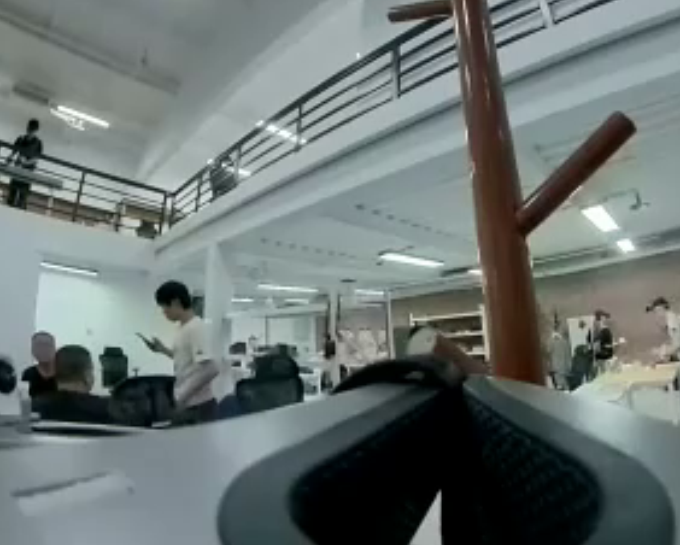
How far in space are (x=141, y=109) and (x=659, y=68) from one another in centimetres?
802.0

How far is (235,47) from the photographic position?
16.001ft

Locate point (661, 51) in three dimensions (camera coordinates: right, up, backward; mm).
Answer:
(1435, 1008, -1027)

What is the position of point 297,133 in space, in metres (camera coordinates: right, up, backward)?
(-0.483, 1.394, -3.685)

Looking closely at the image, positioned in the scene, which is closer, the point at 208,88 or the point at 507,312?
the point at 507,312

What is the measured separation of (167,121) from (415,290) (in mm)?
5397

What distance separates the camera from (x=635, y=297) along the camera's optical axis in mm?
4326

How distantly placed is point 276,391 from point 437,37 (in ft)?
9.221

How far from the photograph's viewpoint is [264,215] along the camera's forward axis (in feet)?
11.818

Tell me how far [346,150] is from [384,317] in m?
1.480

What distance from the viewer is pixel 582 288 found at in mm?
4957

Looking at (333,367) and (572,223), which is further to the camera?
(572,223)

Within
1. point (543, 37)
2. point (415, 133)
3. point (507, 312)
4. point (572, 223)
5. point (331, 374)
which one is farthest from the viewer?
point (572, 223)

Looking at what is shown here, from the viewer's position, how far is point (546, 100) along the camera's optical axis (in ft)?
4.966

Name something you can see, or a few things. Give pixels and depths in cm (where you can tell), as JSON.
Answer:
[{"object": "coat rack", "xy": [490, 172], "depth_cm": 20.8}, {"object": "thin dark strap", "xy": [389, 374]}]

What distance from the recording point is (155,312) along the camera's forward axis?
246.39 inches

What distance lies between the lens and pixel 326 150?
9.212ft

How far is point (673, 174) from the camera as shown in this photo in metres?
2.462
